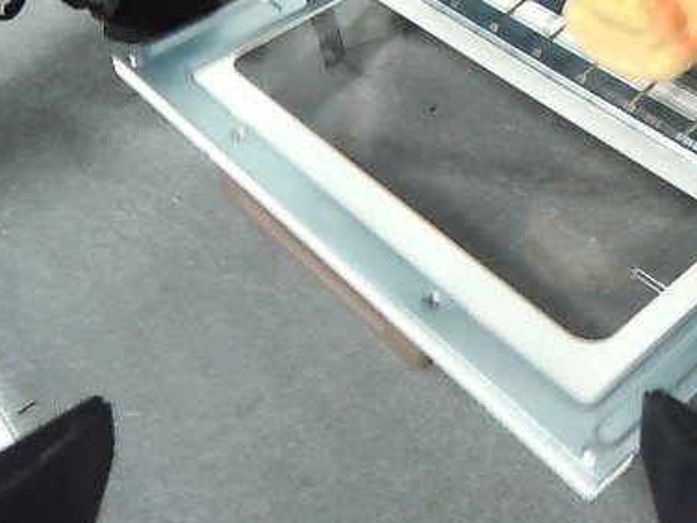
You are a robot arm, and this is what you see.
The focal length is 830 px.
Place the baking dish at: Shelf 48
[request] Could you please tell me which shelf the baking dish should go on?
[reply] Shelf 48
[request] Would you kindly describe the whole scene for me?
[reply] A pale metal door with a glass window and a brown handle is open above a grey surface, and it looks like part of a small oven. A wire rack and a blurry yellow-orange item are at the top right. Two dark gripper fingers show at the bottom corners.
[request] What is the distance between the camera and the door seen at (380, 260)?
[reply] 302 mm.
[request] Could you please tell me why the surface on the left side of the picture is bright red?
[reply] The surface on the left is actually grey, not bright red.
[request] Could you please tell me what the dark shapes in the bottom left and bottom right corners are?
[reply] The gripper's fingers
